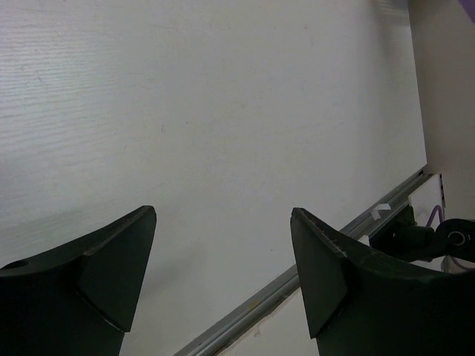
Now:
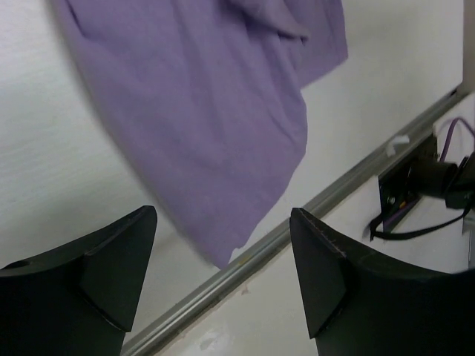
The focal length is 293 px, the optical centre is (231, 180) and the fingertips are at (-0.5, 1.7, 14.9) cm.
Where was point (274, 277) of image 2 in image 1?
[283, 323]
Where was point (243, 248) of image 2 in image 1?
[251, 293]
